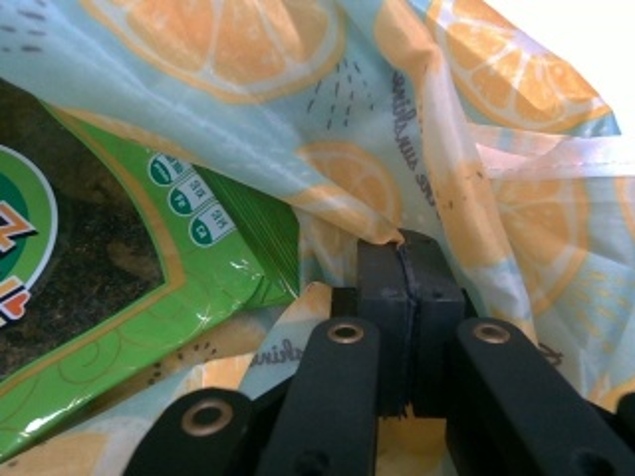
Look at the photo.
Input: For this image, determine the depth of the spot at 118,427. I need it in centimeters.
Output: Maybe 7.9 centimeters.
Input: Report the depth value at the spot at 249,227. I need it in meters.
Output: It's about 0.108 meters away.
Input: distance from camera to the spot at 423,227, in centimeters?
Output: It's roughly 8.9 centimeters from the lens.
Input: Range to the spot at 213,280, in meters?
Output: About 0.104 meters.
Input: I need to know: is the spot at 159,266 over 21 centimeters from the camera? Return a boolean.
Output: false
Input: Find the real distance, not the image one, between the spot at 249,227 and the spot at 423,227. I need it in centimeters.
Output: Best guess: 4.3 centimeters.
